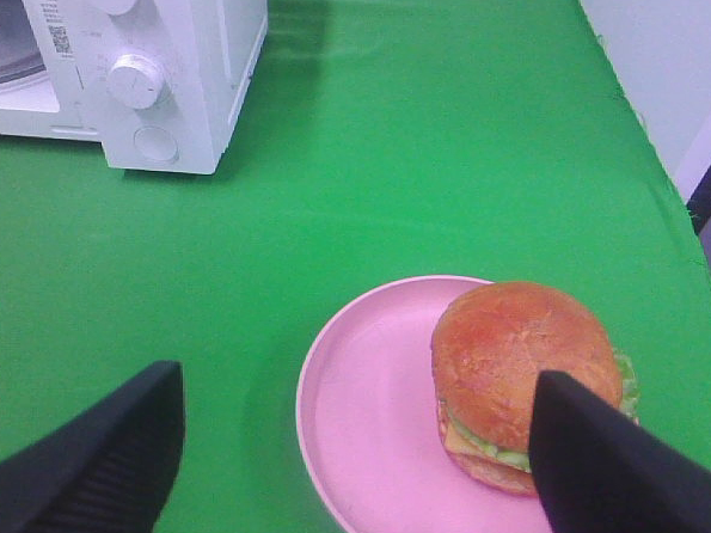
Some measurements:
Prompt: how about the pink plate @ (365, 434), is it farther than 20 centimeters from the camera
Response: yes

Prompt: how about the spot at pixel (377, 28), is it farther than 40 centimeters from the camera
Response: yes

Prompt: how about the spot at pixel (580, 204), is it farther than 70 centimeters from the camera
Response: no

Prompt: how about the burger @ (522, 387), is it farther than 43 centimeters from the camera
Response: no

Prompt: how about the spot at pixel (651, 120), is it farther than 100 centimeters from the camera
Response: no

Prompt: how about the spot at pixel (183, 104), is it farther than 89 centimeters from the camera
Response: no

